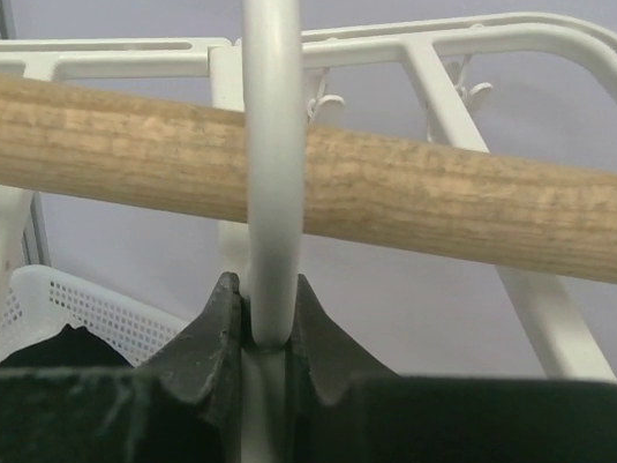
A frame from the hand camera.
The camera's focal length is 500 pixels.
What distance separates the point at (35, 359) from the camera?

68.1 centimetres.

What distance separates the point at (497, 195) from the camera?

12.6 centimetres.

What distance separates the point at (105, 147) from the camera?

11.8 centimetres.

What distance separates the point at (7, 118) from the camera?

11.5 centimetres.

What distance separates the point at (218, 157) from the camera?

12.0 centimetres.

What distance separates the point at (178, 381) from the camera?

7.0 centimetres.

